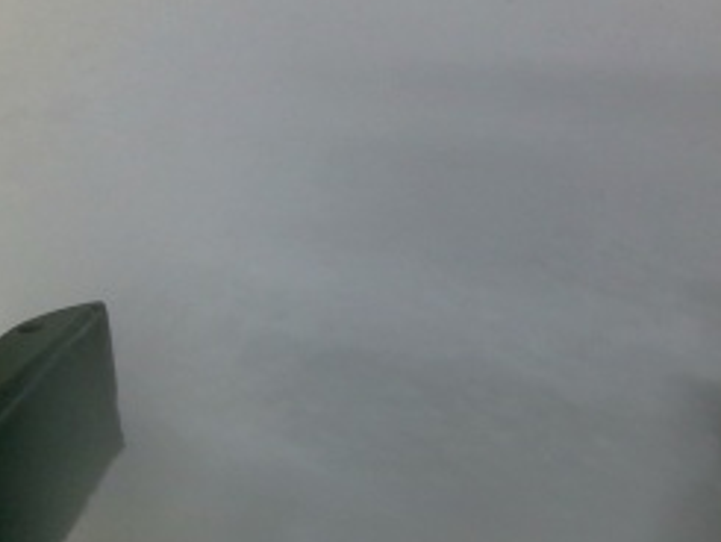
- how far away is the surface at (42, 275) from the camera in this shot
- 14.4 cm or so.
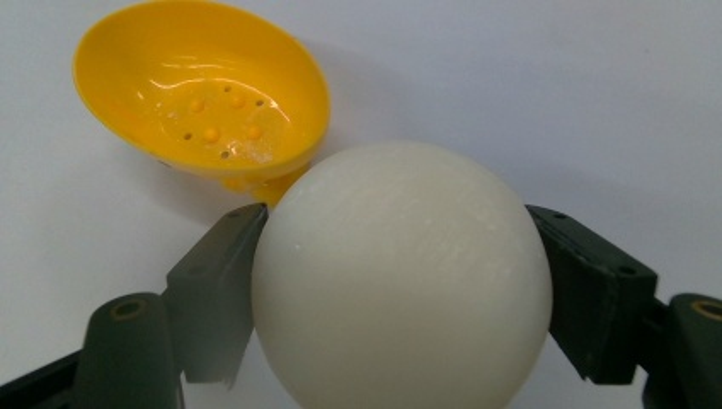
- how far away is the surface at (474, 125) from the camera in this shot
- 19.3 cm or so.
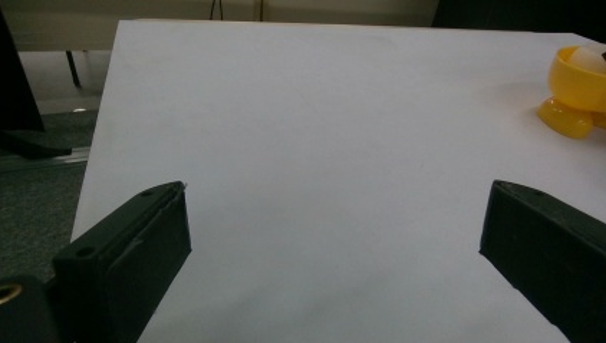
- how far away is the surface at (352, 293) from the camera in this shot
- 13.7 cm or so.
